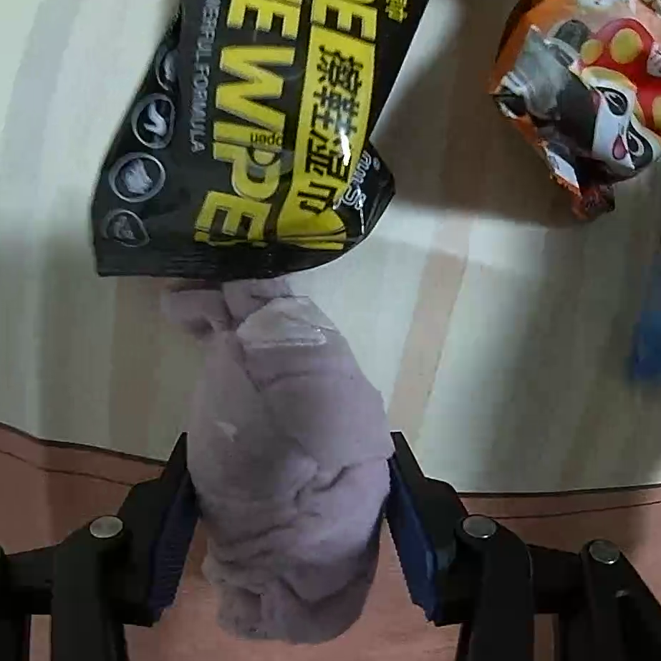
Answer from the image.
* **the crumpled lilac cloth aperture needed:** 0.045 m.
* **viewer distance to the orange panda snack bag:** 0.065 m.
